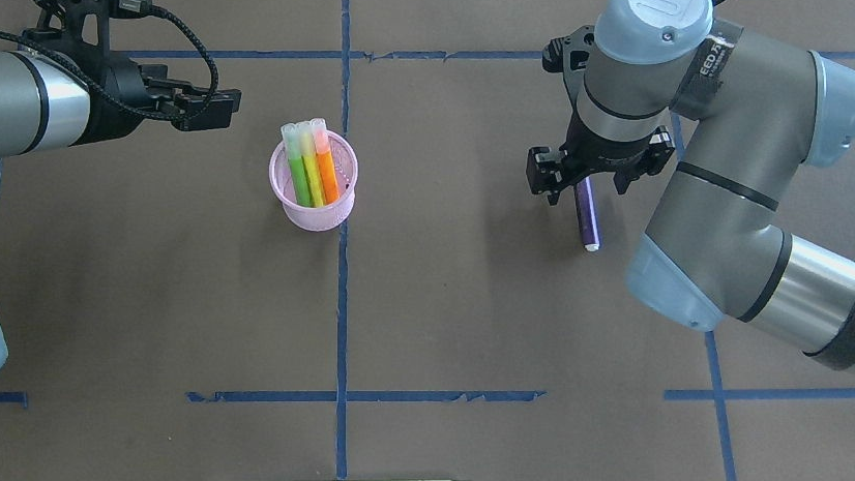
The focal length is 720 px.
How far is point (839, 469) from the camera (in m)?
0.737
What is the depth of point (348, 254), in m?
0.810
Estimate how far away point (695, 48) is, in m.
0.531
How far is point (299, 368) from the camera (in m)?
0.765
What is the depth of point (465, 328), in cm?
78.6
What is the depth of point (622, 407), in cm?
75.6
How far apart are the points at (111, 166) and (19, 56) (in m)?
0.354
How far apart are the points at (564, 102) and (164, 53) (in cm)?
49.6
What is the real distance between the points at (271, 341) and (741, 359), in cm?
50.2
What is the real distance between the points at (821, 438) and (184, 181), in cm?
73.2
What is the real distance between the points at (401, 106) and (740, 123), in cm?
41.8
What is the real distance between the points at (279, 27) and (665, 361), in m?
0.587
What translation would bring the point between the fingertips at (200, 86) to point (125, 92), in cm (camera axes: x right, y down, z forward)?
-2.7, 1.6, -14.2
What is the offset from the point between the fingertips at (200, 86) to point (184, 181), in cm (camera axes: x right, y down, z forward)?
-4.5, 10.1, 12.2
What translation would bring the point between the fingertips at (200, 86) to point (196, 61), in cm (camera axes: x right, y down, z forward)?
-4.2, -4.3, 16.7
